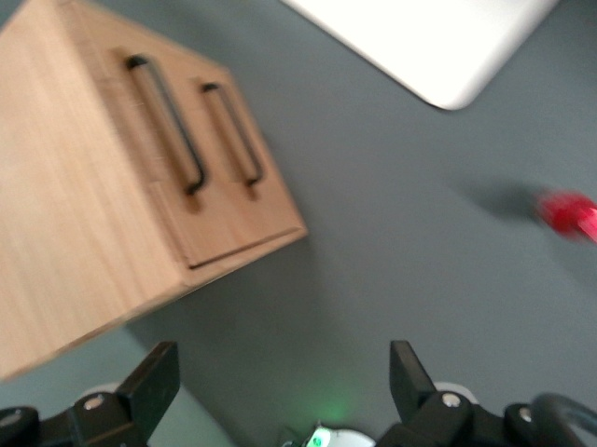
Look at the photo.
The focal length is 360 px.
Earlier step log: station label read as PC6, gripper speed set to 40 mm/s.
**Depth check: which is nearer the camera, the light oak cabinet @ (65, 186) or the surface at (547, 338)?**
the light oak cabinet @ (65, 186)

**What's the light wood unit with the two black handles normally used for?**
It's normally used for storing things.

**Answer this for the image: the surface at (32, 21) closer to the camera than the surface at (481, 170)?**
yes

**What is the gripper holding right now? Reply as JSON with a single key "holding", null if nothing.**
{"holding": null}

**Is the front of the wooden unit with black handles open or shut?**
Shut

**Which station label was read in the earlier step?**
The station label read earlier was PC6.

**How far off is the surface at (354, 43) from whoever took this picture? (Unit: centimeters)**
57.3 centimeters

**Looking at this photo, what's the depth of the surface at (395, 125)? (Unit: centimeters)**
57.7 centimeters

